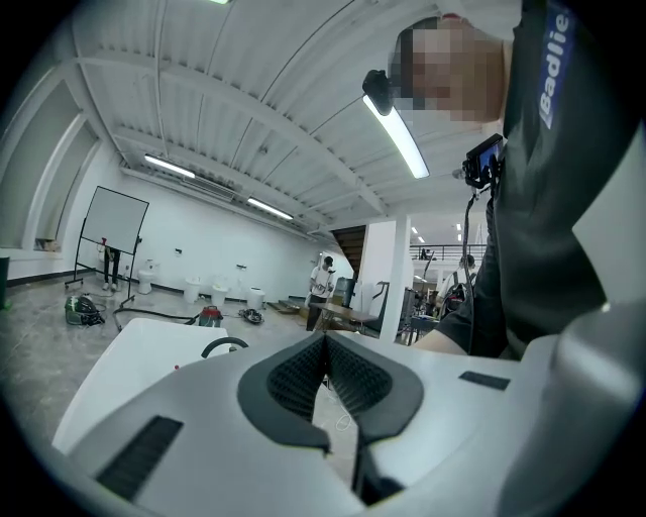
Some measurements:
Tell me how far into the scene the spot at pixel (212, 257) sits, measured from the camera. Measure in m. Reply in plain English.
Estimated at 3.69 m.

What's the camera's distance to the spot at pixel (215, 308)? Measure in m. Reply in plain English.
The camera is 1.84 m from the spot at pixel (215, 308).

Report the depth value at the spot at pixel (298, 168). Measure in m. Reply in plain English.
Looks like 2.45 m.

Tell me whether the spot at pixel (182, 255) is closer to the camera than the spot at pixel (297, 292).
yes

distance from the spot at pixel (384, 224) to the spot at pixel (215, 308)? Measure in m. Reply in plain English.
About 3.90 m.

How far into the scene is the spot at pixel (206, 138), counting from the camera? Measure in m. Reply in plain English.
The spot at pixel (206, 138) sits about 1.77 m away.

